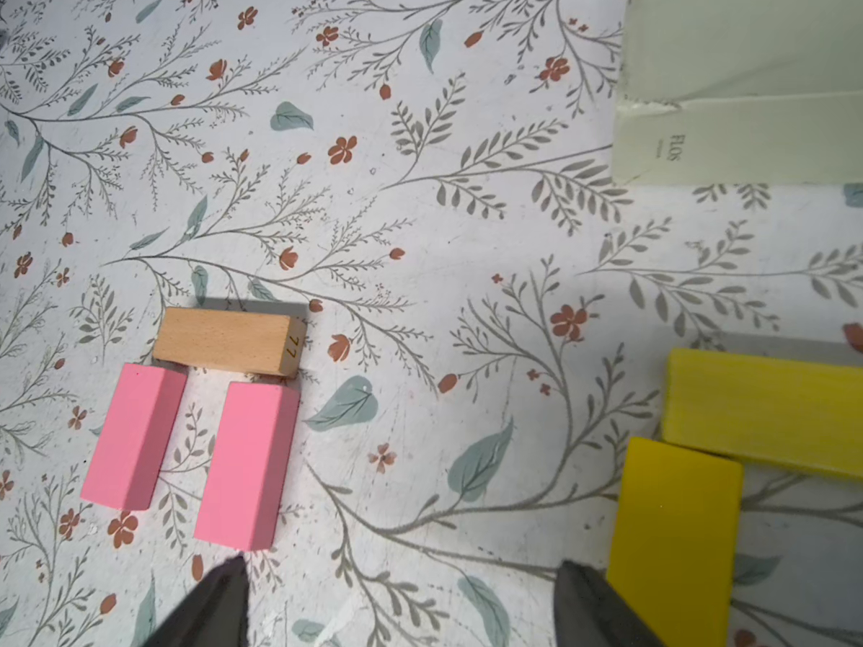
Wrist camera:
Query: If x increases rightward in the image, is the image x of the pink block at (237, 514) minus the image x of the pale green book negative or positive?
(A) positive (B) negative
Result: (B) negative
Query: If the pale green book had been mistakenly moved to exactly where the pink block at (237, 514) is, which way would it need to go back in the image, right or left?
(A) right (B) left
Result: (A) right
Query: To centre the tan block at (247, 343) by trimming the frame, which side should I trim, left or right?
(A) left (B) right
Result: (B) right
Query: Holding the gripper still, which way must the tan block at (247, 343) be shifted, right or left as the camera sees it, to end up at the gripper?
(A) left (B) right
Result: (B) right
